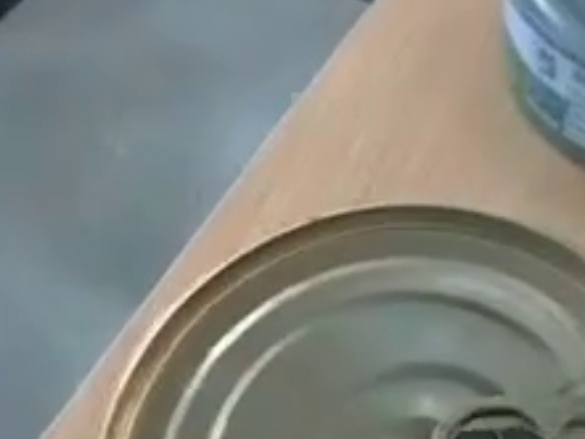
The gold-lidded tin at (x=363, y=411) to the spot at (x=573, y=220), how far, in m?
Approximately 0.079 meters
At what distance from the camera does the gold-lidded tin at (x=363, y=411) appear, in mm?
Approximately 119 millimeters
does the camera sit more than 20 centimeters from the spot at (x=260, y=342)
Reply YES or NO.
NO
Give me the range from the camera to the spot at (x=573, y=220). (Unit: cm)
Approximately 17.5 centimeters
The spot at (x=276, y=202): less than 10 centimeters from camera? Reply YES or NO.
NO
